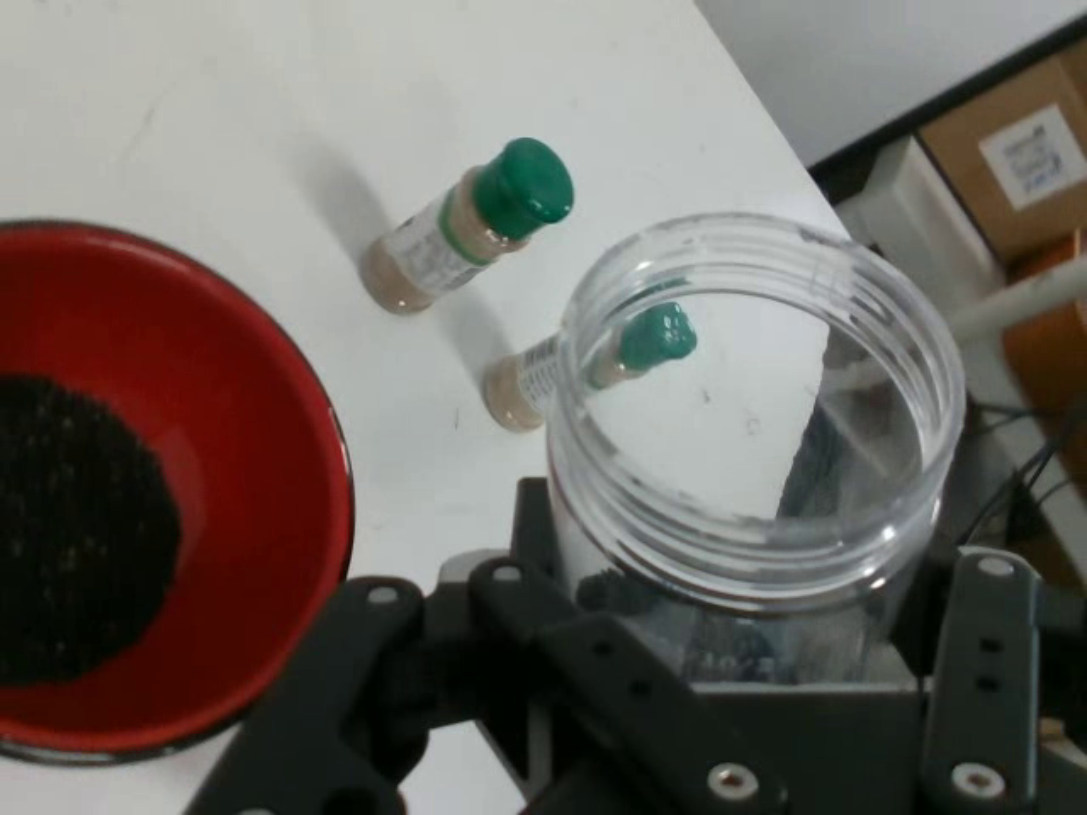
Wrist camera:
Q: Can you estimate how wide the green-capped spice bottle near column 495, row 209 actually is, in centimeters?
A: 3.3 cm
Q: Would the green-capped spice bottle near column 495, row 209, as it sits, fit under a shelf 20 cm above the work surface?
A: yes
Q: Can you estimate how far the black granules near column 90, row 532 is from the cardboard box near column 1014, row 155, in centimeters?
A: 118.8 cm
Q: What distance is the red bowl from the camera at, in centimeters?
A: 35.0 cm
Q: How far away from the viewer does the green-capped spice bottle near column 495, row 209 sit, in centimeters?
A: 40.0 cm
